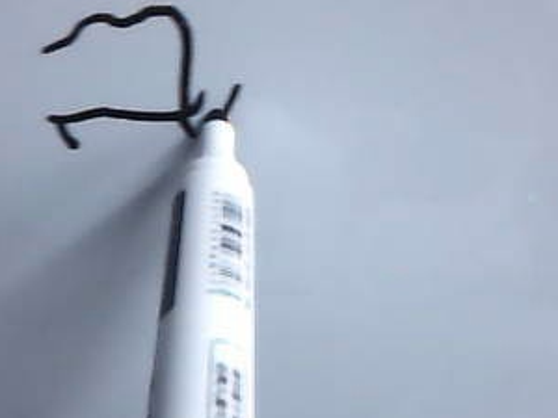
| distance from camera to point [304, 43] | 16.8 centimetres |
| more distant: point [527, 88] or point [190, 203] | point [527, 88] |
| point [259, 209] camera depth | 17.9 centimetres |
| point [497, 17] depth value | 16.2 centimetres |
